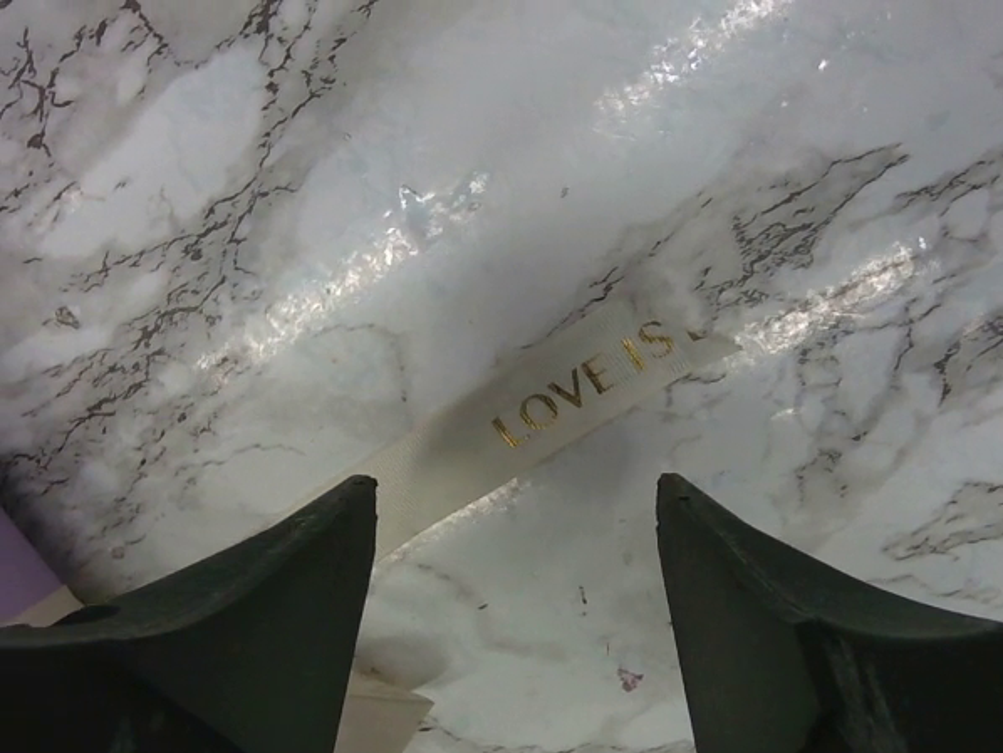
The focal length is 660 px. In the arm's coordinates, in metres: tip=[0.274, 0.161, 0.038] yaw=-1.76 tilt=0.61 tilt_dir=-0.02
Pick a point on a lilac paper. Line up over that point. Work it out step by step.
Lilac paper: at (27, 582)
Where the gripper would land: (528, 455)
Error right in the picture ~ -0.126 m
Error up in the picture ~ -0.028 m
Picture right, in the arm's axes = (cos(yaw), sin(yaw)) = (cos(-1.76), sin(-1.76)) = (-0.188, -0.982)
Picture up, in the arm's axes = (-sin(yaw), cos(yaw)) = (0.982, -0.188)
Move = error right * picture right + error up * picture up = -0.126 * (-0.188, -0.982) + (-0.028) * (0.982, -0.188) = (-0.004, 0.129) m
Target = tip + move = (0.274, 0.161) + (-0.004, 0.129) = (0.270, 0.290) m
Distance to move = sqrt((-0.004)**2 + 0.129**2) = 0.129 m
Lined up already (within 0.02 m)? 0.129 >= 0.02, so no
